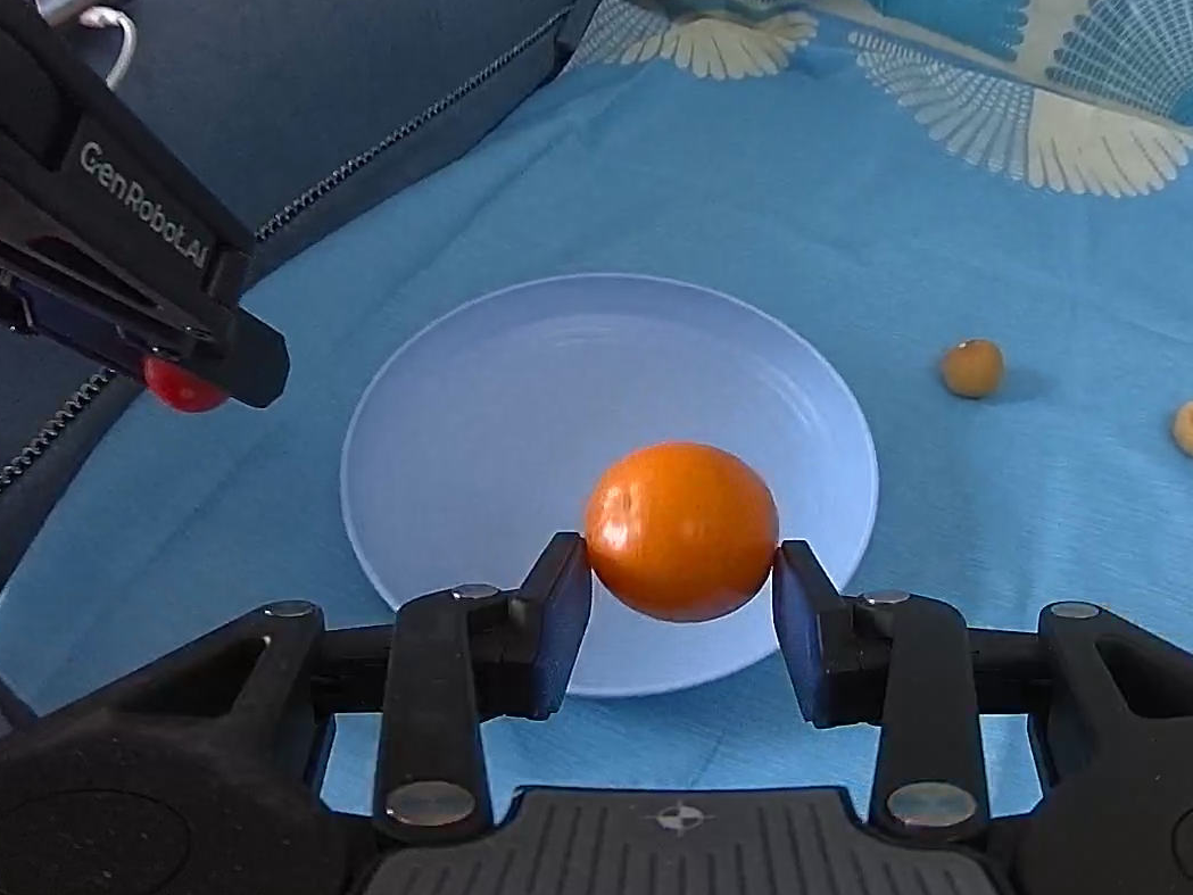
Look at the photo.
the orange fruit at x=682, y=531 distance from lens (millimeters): 123
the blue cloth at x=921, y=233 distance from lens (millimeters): 445
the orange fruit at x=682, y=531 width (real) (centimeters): 3.0
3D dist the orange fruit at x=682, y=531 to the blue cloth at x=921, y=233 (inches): 14.1
